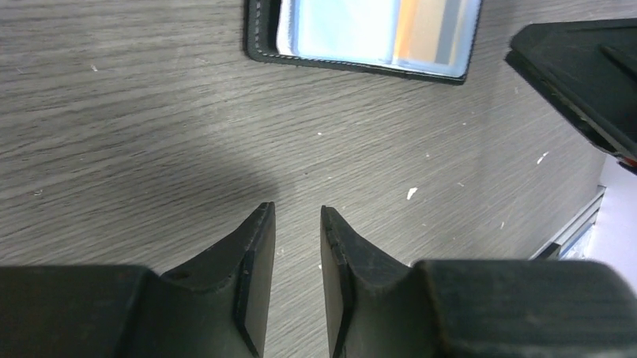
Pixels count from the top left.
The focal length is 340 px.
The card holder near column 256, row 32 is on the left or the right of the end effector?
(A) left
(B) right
(A) left
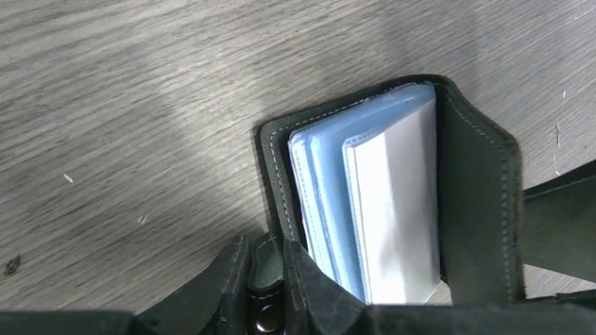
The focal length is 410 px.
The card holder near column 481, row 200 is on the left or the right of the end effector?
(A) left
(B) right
(B) right
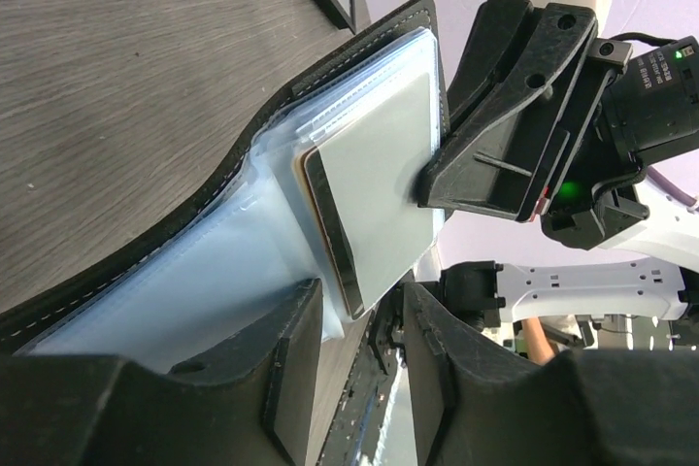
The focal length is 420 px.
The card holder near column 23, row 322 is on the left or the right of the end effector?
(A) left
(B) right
(A) left
